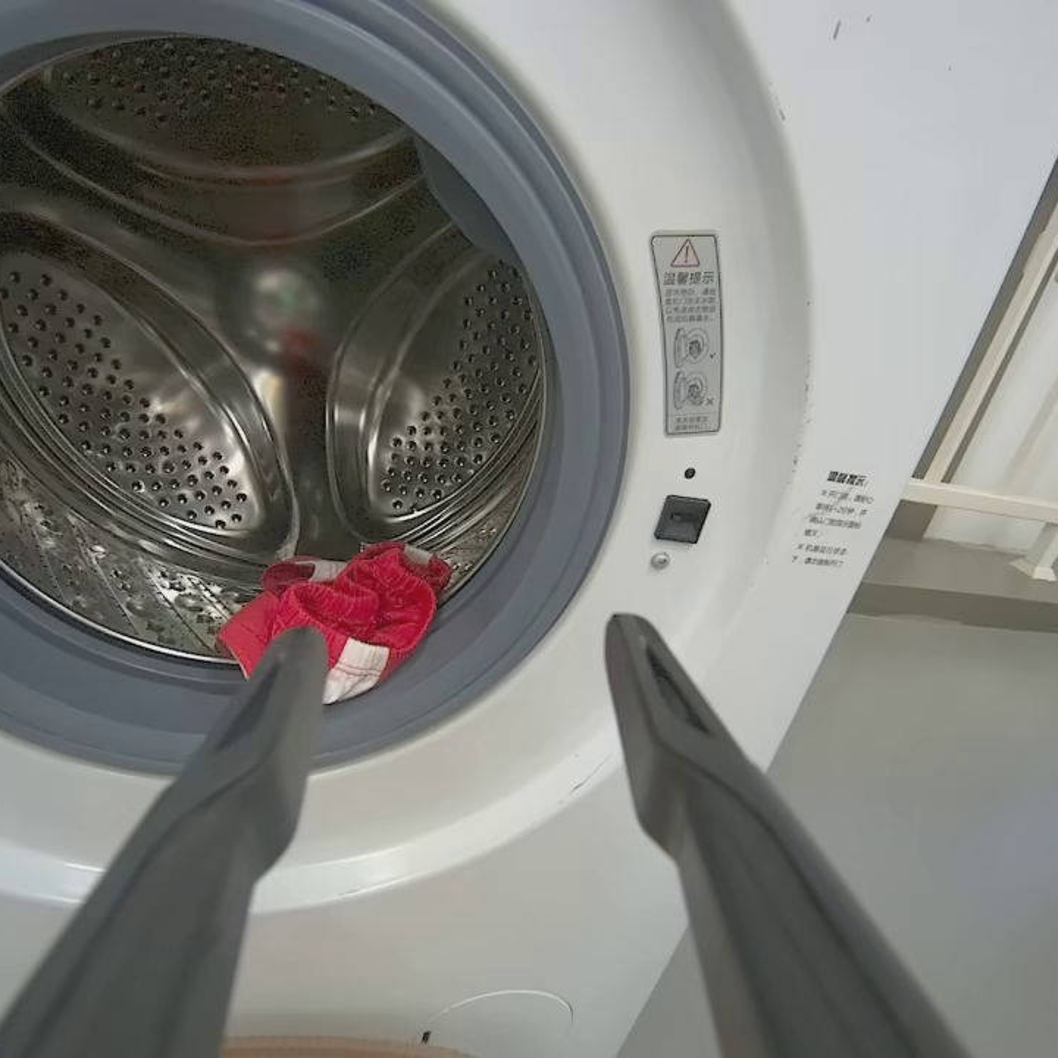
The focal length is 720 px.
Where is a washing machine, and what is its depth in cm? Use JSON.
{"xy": [105, 299], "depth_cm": 50.3}
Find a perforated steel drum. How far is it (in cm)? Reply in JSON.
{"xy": [215, 350], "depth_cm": 54.1}
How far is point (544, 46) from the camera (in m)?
0.216
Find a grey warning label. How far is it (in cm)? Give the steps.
Position in the image: (685, 252)
Edges: (684, 233), (700, 432)
Span in the image = √((700 − 684)² + (432 − 233)²) = 200 px
True span ≈ 7.7 cm
Depth = focal length × true span ÷ span in the image = 720 × 7.7 ÷ 200 = 27.7 cm
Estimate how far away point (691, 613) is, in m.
0.325
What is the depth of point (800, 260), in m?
0.249
